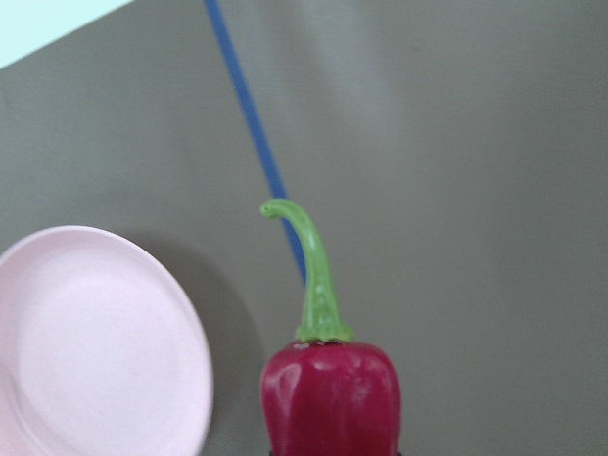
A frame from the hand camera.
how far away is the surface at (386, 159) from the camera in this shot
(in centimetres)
29 centimetres.
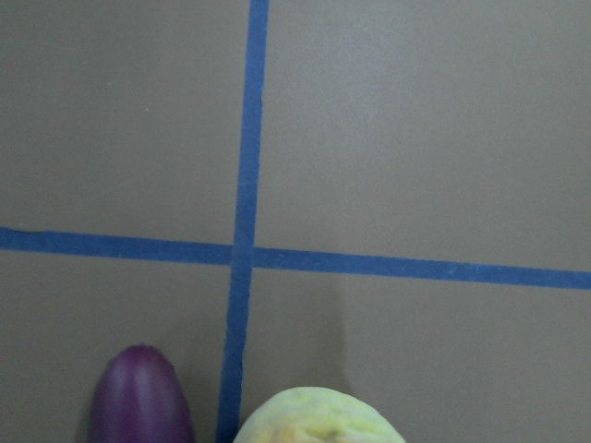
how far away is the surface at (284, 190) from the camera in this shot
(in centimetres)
21 centimetres.
